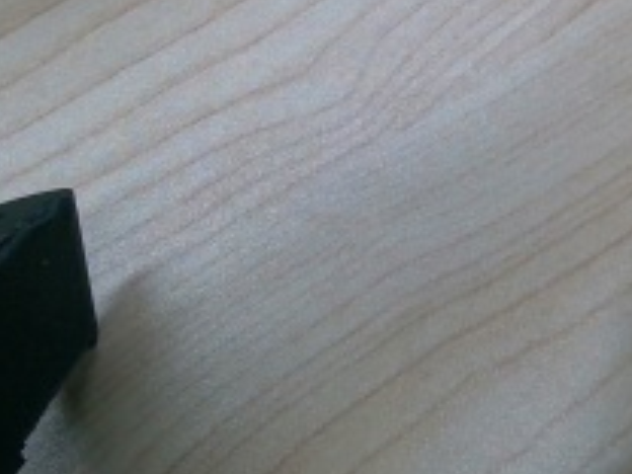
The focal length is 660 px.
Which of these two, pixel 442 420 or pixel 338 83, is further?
pixel 338 83

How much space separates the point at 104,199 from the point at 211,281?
0.022m

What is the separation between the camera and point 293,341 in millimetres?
94

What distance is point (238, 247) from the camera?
3.94 inches

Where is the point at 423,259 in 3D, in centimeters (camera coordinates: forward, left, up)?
(9.8, -1.6, -0.3)

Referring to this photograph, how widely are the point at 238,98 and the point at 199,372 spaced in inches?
1.77

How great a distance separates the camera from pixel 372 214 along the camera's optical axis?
0.101 metres

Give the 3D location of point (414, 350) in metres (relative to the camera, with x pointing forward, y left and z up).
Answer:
(0.093, -0.014, -0.016)

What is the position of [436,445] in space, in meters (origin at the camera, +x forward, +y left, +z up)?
(0.088, -0.016, -0.028)

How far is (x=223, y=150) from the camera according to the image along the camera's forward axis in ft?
0.349

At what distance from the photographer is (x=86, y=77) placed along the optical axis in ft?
0.370

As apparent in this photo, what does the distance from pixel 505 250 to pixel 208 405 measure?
48mm

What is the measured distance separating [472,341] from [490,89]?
4.3cm

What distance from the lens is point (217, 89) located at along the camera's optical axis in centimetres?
11.1

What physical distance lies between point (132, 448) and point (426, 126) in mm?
65

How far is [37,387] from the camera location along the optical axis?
0.244ft

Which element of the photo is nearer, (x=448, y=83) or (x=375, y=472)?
(x=375, y=472)

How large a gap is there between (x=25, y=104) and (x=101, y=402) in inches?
2.03

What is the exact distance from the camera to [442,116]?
10.6cm

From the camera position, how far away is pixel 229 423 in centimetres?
9.1
